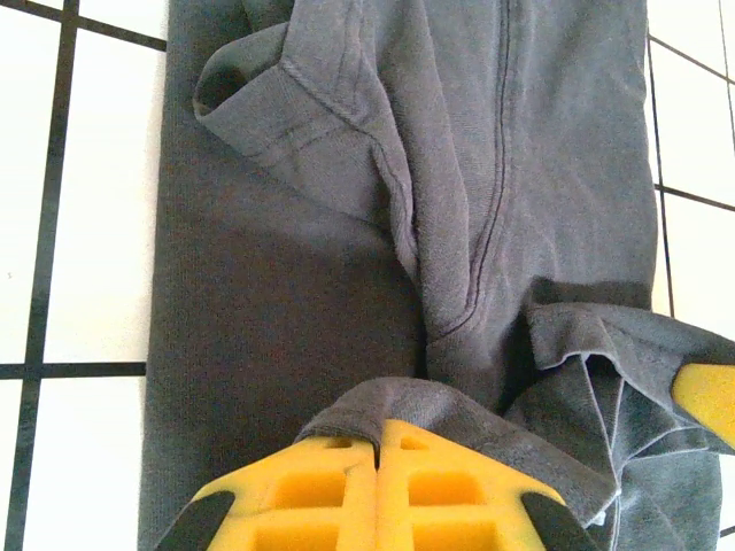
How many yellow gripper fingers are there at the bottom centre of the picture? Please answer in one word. Two
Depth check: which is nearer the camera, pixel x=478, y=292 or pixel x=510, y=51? pixel x=478, y=292
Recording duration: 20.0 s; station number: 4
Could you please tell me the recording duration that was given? 20.0 s
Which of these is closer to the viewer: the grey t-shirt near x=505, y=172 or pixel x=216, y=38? pixel x=216, y=38
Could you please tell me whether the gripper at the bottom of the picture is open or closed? Closed
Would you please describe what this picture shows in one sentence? A yellow gripper is pinching part of a dark grey garment that lies on a white surface with a grid of black lines, and another yellow piece is visible at the right edge.
